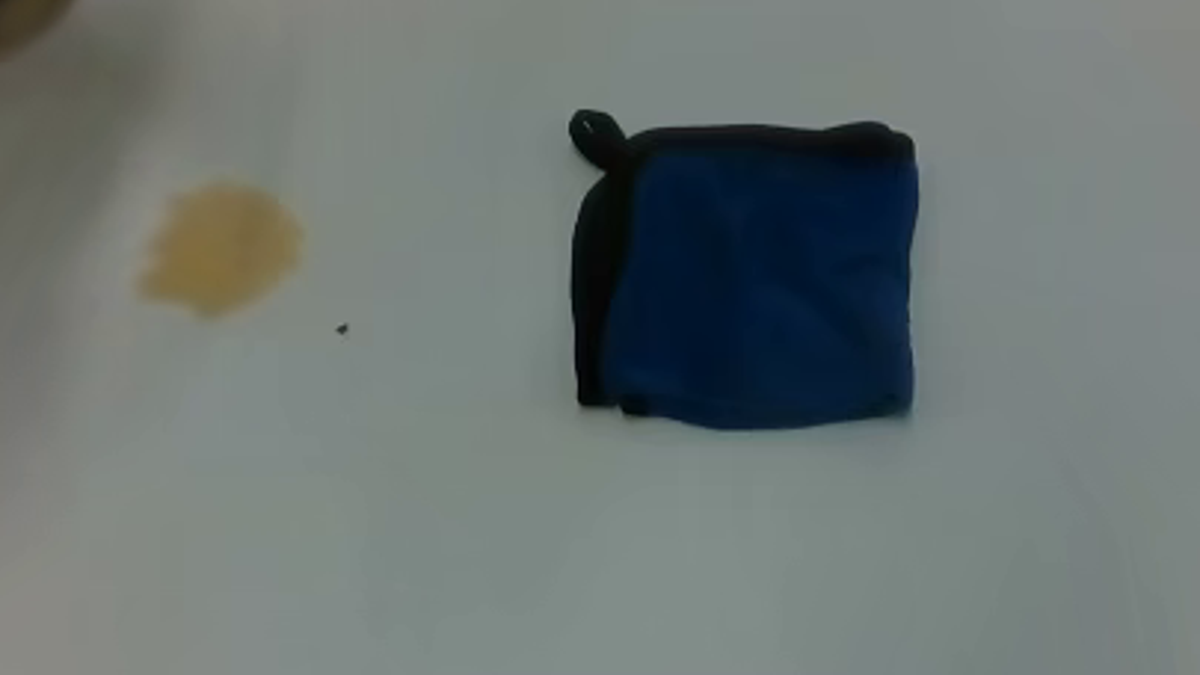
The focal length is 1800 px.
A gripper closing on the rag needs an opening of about 0.108 m.
